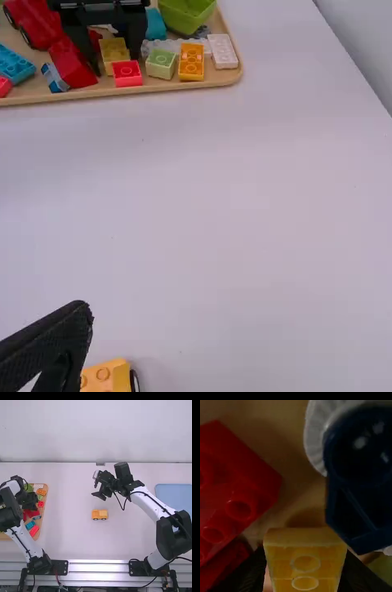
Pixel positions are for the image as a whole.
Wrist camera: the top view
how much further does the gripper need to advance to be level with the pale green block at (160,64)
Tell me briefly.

Roughly 37.3 cm ahead of the tips.

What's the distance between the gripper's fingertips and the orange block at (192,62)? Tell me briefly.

It measures 39.4 cm.

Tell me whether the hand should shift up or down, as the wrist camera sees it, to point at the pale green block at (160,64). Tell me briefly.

Up.

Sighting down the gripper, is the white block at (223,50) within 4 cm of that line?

no

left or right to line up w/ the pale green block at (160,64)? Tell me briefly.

Going by the photo, left.

